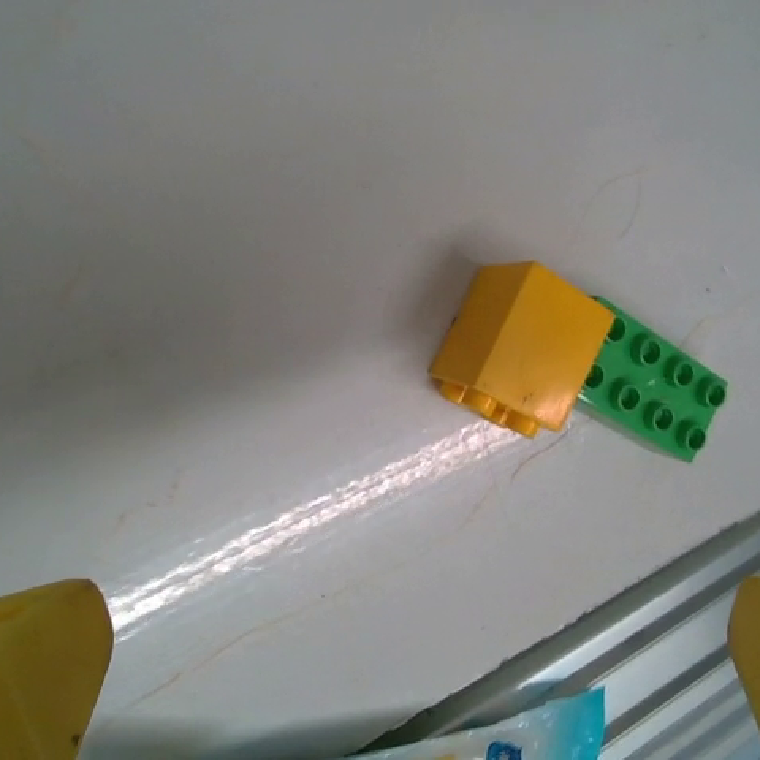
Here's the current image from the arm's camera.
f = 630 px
Query: The green brick @ (645, 383) stays where it is. Does the orange-yellow block @ (521, 347) need to be moved left or right to reach it?
Result: right
Query: Does the orange-yellow block @ (521, 347) have a width larger than 9cm? Reply YES or NO.
Result: NO
